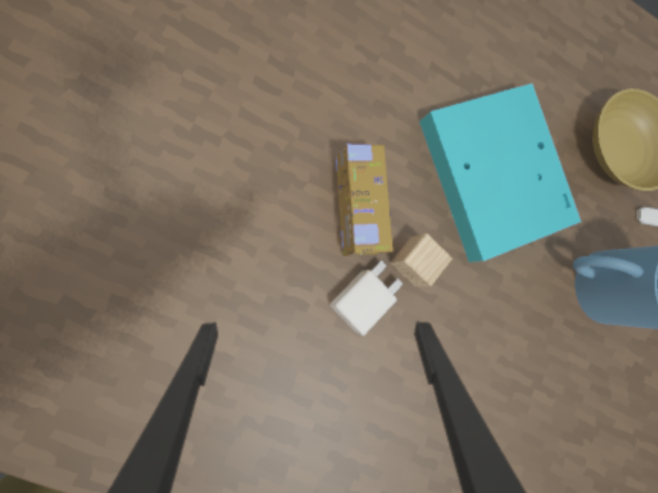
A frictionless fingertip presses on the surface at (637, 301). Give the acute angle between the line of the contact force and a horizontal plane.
0 degrees
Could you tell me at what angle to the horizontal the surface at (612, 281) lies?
90 degrees
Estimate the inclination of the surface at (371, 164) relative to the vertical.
90 degrees
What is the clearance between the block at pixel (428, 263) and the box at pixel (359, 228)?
1.4 cm
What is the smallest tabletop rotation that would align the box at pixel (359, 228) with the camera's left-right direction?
86 degrees
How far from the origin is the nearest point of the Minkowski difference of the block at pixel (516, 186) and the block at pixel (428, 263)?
3.4 cm
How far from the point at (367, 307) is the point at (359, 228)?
6.8 cm
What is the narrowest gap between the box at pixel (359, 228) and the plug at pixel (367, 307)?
0.7 cm
